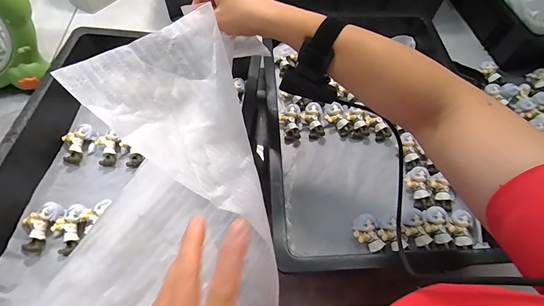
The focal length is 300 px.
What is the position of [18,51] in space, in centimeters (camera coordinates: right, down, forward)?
(-38.8, -15.6, 45.9)

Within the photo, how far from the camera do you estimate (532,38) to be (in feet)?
1.566

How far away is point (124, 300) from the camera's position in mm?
272

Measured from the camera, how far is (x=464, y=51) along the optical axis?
584 mm

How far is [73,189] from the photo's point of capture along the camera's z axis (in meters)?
0.429

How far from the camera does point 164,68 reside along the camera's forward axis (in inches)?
11.53

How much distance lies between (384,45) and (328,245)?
0.265 meters

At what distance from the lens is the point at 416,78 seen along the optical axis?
0.291 meters

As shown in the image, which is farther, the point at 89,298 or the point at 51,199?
the point at 51,199

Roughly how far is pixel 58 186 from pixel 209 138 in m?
0.274

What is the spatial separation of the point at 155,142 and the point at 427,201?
1.231 feet

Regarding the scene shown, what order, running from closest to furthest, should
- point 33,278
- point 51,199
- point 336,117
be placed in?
point 33,278
point 51,199
point 336,117

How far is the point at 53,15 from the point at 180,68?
0.519m

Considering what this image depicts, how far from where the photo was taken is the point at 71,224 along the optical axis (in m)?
0.388

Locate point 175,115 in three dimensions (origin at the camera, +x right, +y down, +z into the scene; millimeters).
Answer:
(-93, -36, 291)

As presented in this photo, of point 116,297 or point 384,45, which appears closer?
point 116,297

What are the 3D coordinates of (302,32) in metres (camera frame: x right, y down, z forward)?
(0.032, -0.129, 0.322)

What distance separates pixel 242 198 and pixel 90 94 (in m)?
0.150

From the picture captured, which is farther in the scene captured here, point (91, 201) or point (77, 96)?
point (91, 201)

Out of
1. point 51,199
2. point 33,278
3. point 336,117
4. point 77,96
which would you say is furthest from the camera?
point 336,117

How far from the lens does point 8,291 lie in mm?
354

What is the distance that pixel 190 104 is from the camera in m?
0.303

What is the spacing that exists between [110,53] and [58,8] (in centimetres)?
52.1
